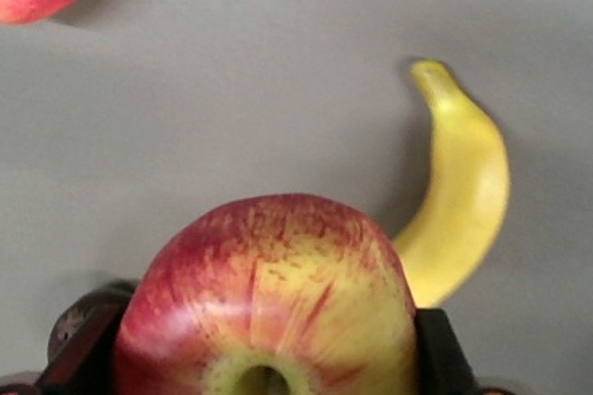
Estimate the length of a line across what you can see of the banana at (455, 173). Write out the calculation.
True span ≈ 10.8 cm
Opposite edges: (443, 299), (463, 91)
Apparent span = √((463 − 443)² + (299 − 91)²) = 209 px
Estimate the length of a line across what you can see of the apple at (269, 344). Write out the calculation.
True span ≈ 6.4 cm
Opposite edges: (114, 344), (415, 344)
Apparent span = 415 − 114 = 301 px
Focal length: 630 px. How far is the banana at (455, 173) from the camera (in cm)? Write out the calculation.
Distance from the camera = focal length × true span ÷ apparent span = 630 × 10.8 ÷ 209 = 32.6 cm
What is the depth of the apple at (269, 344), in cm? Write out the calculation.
Distance from the camera = focal length × true span ÷ apparent span = 630 × 6.4 ÷ 301 = 13.4 cm
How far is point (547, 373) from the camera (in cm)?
36.6
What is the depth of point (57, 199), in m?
0.369
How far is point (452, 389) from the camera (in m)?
0.119
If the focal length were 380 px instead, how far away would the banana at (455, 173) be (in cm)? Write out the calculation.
Distance from the camera = focal length × true span ÷ apparent span = 380 × 10.8 ÷ 209 = 19.6 cm
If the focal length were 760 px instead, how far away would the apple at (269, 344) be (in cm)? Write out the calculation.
Distance from the camera = focal length × true span ÷ apparent span = 760 × 6.4 ÷ 301 = 16.2 cm
